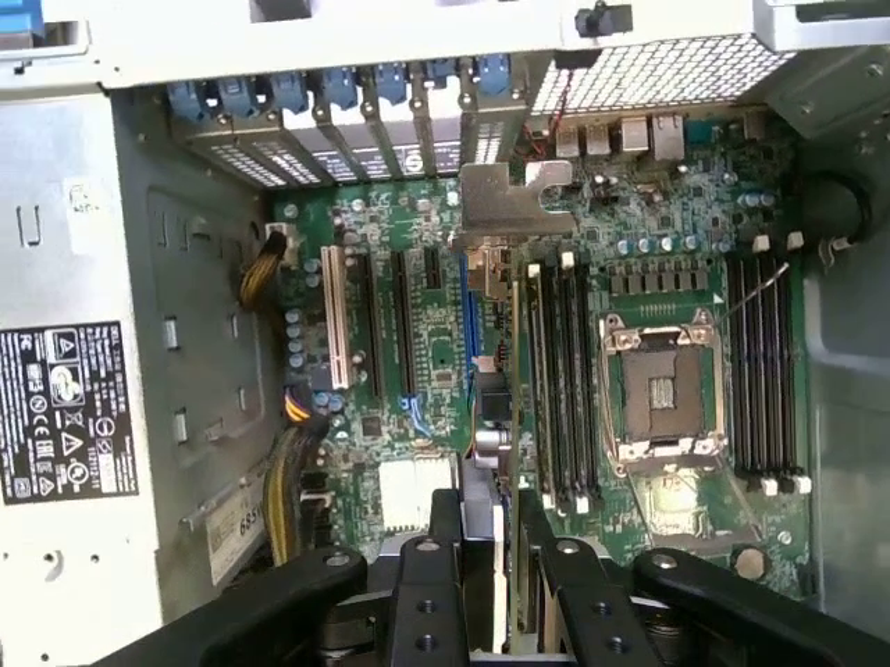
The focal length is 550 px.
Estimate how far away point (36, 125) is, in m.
0.189
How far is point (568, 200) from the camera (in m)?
0.333
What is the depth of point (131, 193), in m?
0.199
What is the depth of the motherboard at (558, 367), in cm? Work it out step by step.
Physical span ≈ 32.0 cm
Opposite edges: (288, 381), (804, 356)
Apparent span = sqrt((804 - 288)^2 + (381 - 356)^2) = 517 px
Depth = focal length * physical span / apparent span = 550 * 32.0 / 517 = 34.0 cm
